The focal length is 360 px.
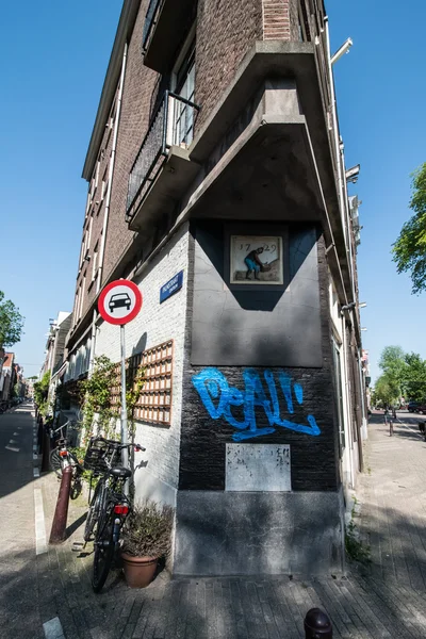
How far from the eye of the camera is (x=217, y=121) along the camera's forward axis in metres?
4.44

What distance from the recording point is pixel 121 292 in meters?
5.31

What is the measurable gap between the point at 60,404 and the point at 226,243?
13799 mm

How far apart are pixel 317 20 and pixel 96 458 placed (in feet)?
32.9

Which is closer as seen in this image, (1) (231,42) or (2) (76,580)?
(2) (76,580)

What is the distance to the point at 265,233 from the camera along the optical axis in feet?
16.0

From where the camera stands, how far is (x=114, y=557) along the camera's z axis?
373cm

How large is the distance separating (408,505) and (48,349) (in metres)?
58.0

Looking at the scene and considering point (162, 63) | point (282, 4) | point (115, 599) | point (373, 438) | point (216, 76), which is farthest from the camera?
point (373, 438)

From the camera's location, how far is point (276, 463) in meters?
4.24

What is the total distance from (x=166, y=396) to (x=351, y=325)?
977 centimetres

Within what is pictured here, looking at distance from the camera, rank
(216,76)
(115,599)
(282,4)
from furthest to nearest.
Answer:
(216,76) > (282,4) > (115,599)

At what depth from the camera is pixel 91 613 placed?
3244 mm

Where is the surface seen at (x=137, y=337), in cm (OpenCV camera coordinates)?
(-147, 35, 711)

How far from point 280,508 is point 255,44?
497 cm

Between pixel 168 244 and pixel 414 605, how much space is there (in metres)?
5.46

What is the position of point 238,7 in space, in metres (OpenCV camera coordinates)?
(0.33, -4.10, 4.76)

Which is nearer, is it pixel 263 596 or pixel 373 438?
pixel 263 596

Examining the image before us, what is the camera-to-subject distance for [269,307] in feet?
15.4

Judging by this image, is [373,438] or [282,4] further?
[373,438]

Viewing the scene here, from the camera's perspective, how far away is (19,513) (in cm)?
618

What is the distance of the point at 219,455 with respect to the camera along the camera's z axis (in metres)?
4.27

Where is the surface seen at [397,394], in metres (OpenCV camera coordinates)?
(40.18, 16.33, 78.69)
